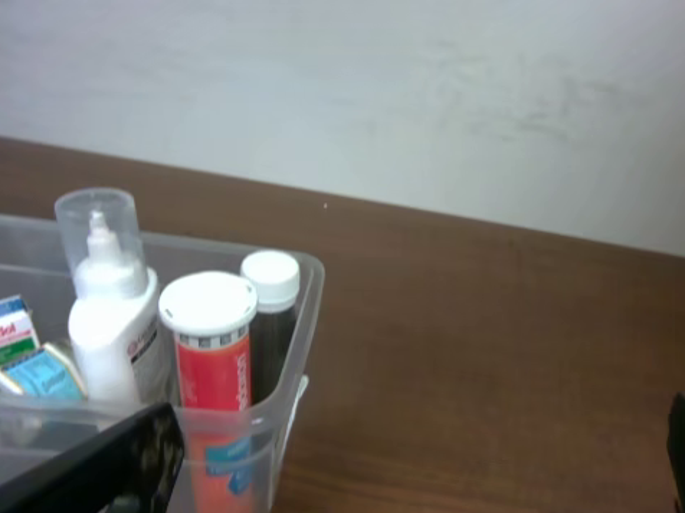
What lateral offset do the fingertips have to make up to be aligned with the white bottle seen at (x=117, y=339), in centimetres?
Roughly 13.0 cm left.
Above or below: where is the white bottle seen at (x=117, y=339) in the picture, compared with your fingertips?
The white bottle seen at (x=117, y=339) appears above the fingertips in the picture.
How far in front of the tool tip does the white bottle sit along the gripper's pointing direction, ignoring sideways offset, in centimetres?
The white bottle: 10.1 cm.
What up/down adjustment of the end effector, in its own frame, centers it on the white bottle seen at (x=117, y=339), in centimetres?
You'd move 4.9 cm down.
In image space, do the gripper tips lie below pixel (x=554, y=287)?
Yes.
